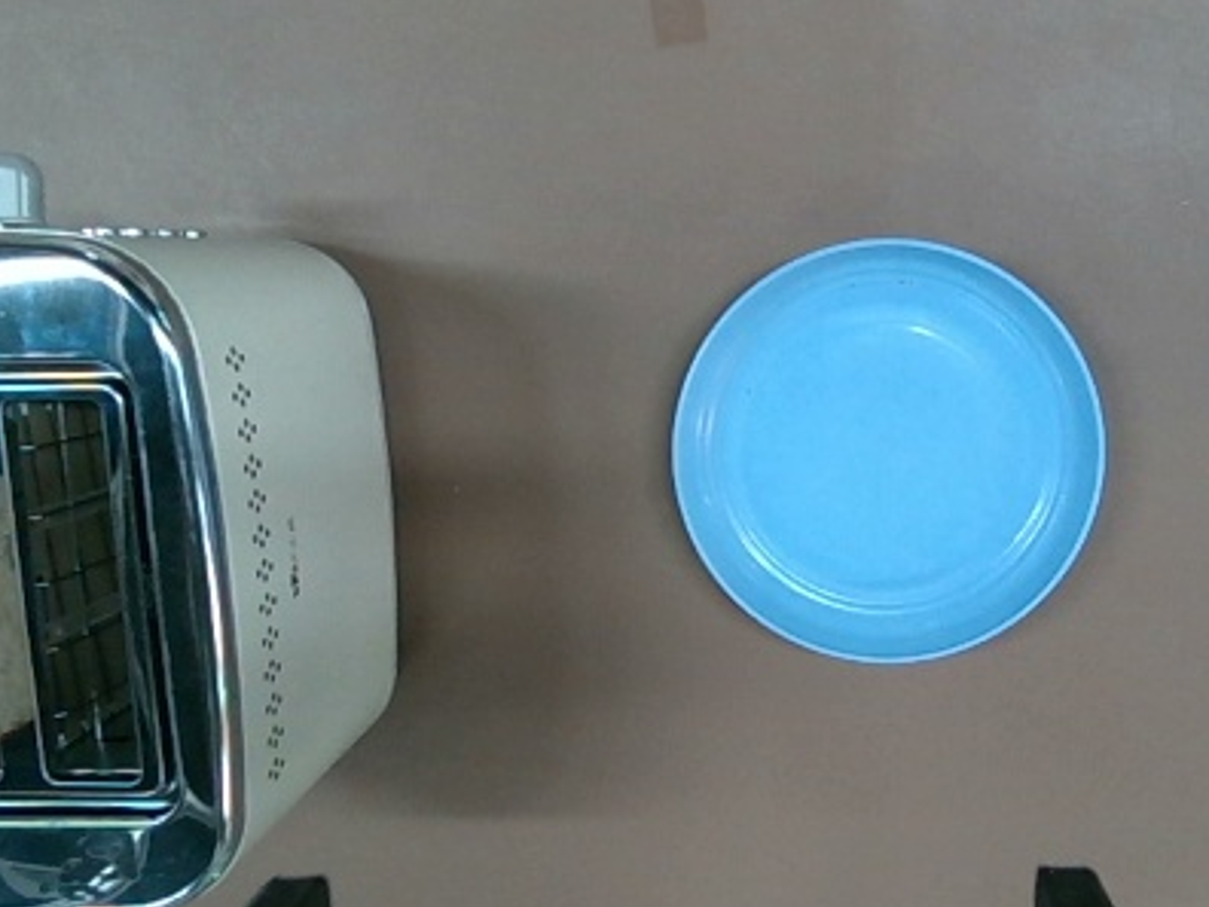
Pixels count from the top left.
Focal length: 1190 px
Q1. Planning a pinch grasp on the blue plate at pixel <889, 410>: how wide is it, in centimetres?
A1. 19.9 centimetres

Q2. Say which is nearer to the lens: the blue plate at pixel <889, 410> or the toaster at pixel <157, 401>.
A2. The toaster

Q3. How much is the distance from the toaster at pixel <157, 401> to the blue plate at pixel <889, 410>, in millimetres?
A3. 309 millimetres

